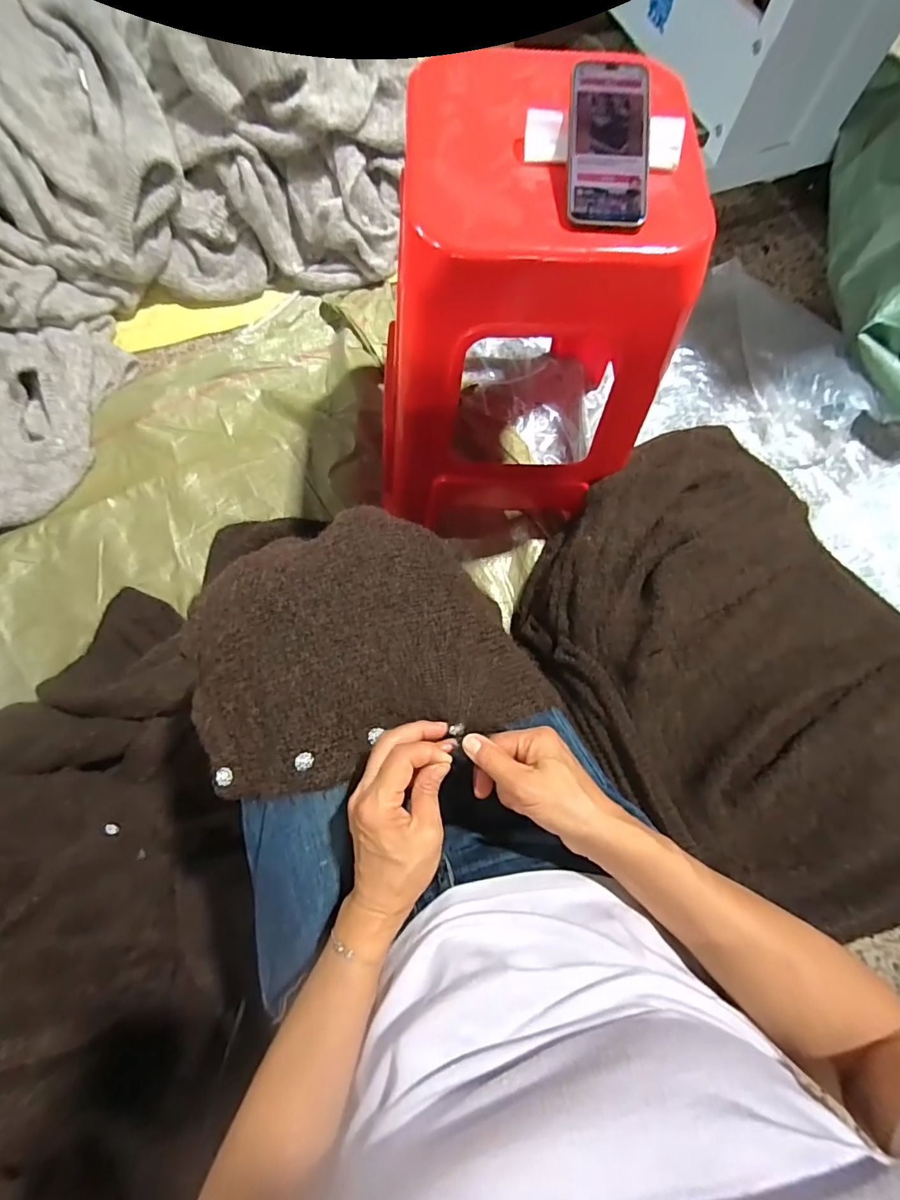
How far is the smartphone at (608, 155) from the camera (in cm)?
47.0
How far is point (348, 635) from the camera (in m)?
0.41
